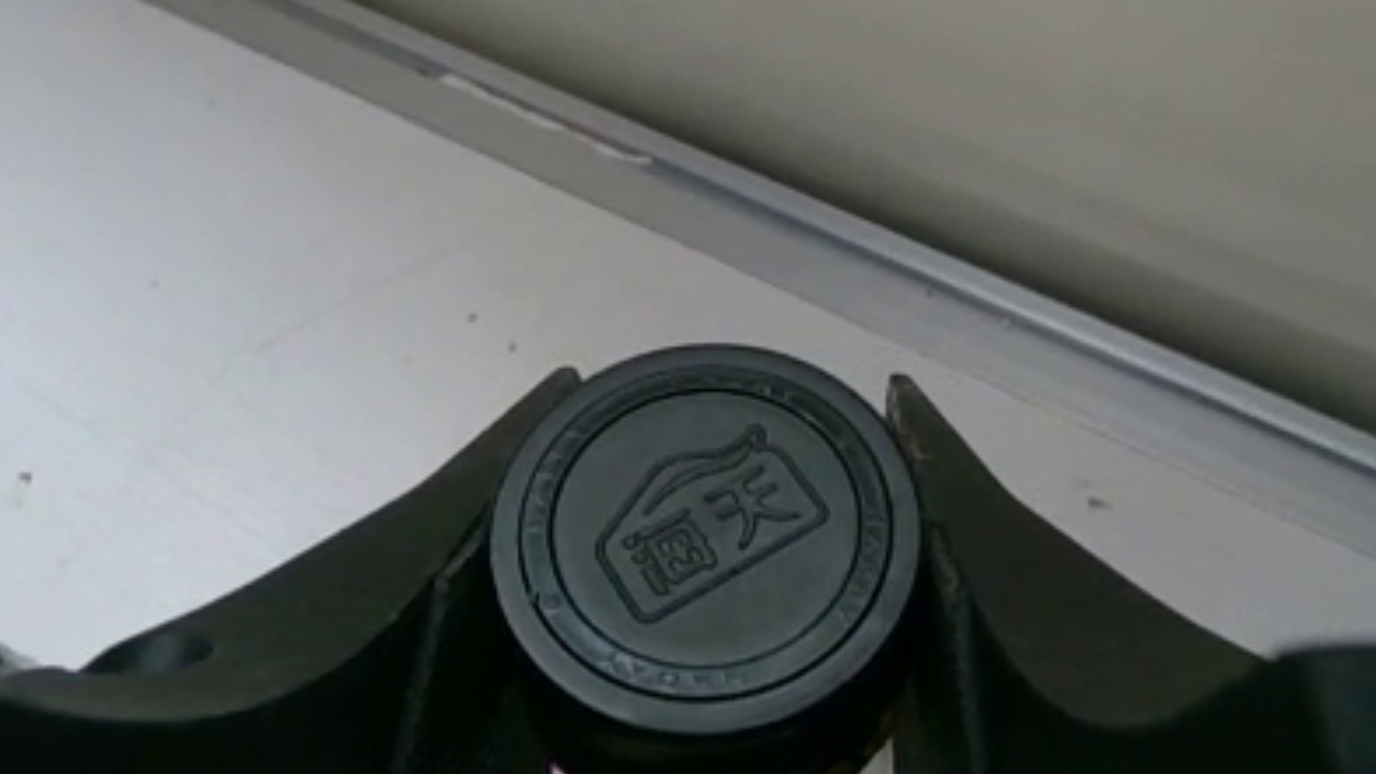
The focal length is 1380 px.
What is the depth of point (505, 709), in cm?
10.2
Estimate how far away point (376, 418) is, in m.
0.404
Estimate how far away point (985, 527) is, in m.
0.100
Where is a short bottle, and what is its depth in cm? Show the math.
Location: (705, 523)
Endpoints: (537, 710), (891, 710)
Apparent size = 891 - 537 = 354 px
True size ≈ 2.5 cm
Distance from the camera = focal length * true size / apparent size = 1380 * 2.5 / 354 = 9.7 cm
